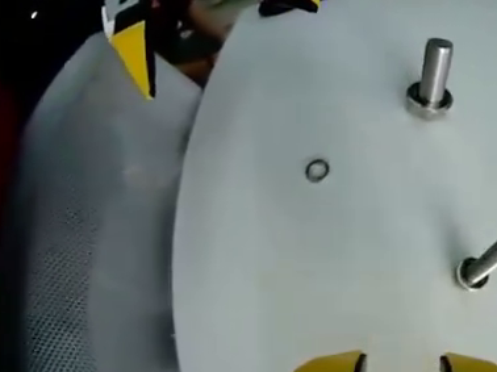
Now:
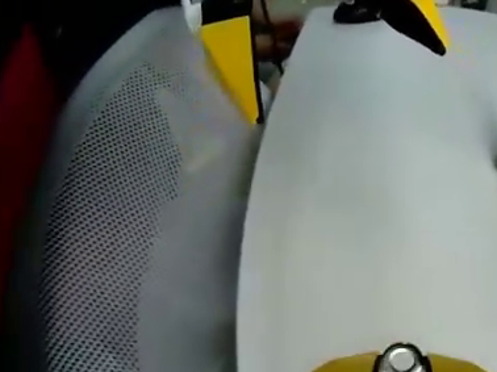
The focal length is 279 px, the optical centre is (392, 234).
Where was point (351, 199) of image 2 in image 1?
[263, 164]
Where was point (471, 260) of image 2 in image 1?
[383, 201]
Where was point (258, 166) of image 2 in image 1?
[186, 155]
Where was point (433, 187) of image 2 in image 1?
[341, 138]
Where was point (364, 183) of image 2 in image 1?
[275, 148]
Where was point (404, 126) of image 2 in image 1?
[314, 91]
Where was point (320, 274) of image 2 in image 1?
[237, 238]
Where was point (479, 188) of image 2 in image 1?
[390, 131]
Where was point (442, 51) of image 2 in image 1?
[315, 9]
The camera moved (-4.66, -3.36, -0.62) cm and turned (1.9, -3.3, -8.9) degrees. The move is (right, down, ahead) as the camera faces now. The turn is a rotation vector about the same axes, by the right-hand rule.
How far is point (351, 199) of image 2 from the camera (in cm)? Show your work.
Same point in image 1: (263, 164)
Lens distortion: too large to triangulate
Estimated depth ~ 20.2 cm
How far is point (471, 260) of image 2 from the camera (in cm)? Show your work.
Same point in image 1: (383, 201)
Lens distortion: small
With the camera's turn undone = (383, 201) rotated by (-1.9, 3.3, 8.9) degrees = (403, 211)
Shift in x = 403 - 471 = -68 px
Pixels from centre = 403 - 392 = 11 px
Depth = (focal length * move right - pixels from centre * move ahead) / shift = (279 * (-4.66) - 11 * (-0.62)) / (-68) = (-1300.14 - (-6.82)) / (-68) = -1293.32 / (-68) = 19.0 cm
